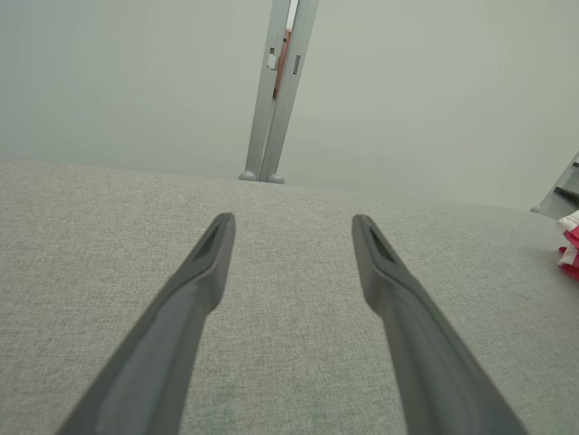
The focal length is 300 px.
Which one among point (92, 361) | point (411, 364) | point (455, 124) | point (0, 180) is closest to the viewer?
point (411, 364)

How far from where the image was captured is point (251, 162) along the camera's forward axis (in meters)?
0.68

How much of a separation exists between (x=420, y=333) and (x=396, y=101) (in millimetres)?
708

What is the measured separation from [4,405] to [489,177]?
1.07 meters

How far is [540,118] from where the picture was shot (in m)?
0.80

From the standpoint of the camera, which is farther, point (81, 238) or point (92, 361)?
point (81, 238)

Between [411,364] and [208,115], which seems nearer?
[411,364]

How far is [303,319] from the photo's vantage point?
0.665 ft

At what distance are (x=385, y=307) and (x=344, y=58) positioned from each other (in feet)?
2.06

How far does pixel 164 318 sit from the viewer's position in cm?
6.6

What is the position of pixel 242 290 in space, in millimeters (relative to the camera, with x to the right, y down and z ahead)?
(-33, 52, 211)

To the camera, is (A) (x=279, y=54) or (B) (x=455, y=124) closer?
(A) (x=279, y=54)

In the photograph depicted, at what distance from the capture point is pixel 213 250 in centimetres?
8.6

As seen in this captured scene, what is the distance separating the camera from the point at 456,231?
1.244 ft

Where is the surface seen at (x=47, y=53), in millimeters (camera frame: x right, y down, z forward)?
(-414, -281, 469)

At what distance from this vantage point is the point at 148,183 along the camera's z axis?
0.31 metres

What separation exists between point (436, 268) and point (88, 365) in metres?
0.29

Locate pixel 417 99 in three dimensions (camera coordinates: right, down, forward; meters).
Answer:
(0.300, -0.276, 0.682)

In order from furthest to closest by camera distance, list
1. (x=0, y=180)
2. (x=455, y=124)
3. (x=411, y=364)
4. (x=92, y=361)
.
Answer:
1. (x=455, y=124)
2. (x=0, y=180)
3. (x=92, y=361)
4. (x=411, y=364)

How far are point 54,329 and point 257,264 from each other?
0.13m

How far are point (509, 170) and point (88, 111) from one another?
110.8 centimetres

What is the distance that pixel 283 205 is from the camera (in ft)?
1.08

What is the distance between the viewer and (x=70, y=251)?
20.4 cm
